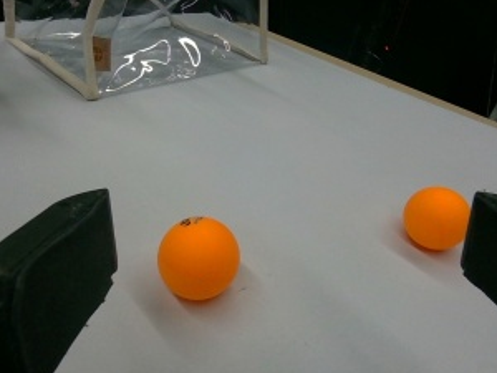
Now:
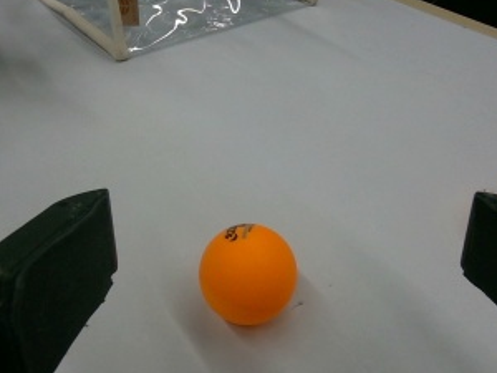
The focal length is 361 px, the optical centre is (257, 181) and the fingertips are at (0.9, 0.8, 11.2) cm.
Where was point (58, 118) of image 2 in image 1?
[31, 143]
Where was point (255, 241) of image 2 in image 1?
[205, 227]
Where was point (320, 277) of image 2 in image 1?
[260, 268]
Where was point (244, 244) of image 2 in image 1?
[196, 228]
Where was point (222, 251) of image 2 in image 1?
[178, 234]
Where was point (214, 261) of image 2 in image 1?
[171, 243]
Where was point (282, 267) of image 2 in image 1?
[227, 249]
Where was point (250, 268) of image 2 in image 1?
[200, 246]
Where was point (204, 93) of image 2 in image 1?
[166, 128]
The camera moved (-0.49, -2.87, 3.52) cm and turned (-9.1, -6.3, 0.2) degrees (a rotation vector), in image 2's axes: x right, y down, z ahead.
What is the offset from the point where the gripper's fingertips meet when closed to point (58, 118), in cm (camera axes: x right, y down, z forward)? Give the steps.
Match in image 1: (31, 143)
Lens distortion: small
Without the rotation = (31, 143) rotated by (9.1, 6.3, -0.2) degrees = (77, 88)
Shift in y = 88 − 118 = -30 px
Pixels from centre = 88 − 181 = -93 px
Depth = (focal length × move down − pixels from centre × move ahead) / shift = (361 × (-2.87) − (-93) × 3.52) / (-30) = (-1036.07 − (-327.36)) / (-30) = -708.71 / (-30) = 23.6 cm
Right of the camera = (x − centre x) × depth / focal length = (58 − 257) × 23.6 / 361 = -13.0 cm
Down from the camera = (y − centre y) × depth / focal length = (118 − 181) × 23.6 / 361 = -4.1 cm
Offset = (right, down, depth) − fingertips = (-13.0, -4.1, 23.6) − (0.9, 0.8, 11.2) = (-13.9, -4.9, 12.4) cm
Would closing now pinch that exact spot? no
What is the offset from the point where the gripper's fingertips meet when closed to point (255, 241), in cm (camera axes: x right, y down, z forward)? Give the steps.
Match in image 1: (205, 227)
Lens distortion: small
Without the rotation = (205, 227) rotated by (9.1, 6.3, -0.2) degrees = (245, 169)
Shift in y = 169 − 241 = -72 px
Pixels from centre = 169 − 181 = -12 px
Depth = (focal length × move down − pixels from centre × move ahead) / shift = (361 × (-2.87) − (-12) × 3.52) / (-72) = (-1036.07 − (-42.24)) / (-72) = -993.83 / (-72) = 13.8 cm
Right of the camera = (x − centre x) × depth / focal length = (255 − 257) × 13.8 / 361 = -0.1 cm
Down from the camera = (y − centre y) × depth / focal length = (241 − 181) × 13.8 / 361 = 2.3 cm
Offset = (right, down, depth) − fingertips = (-0.1, 2.3, 13.8) − (0.9, 0.8, 11.2) = (-1.0, 1.5, 2.6) cm
Would closing now pinch that exact spot? no
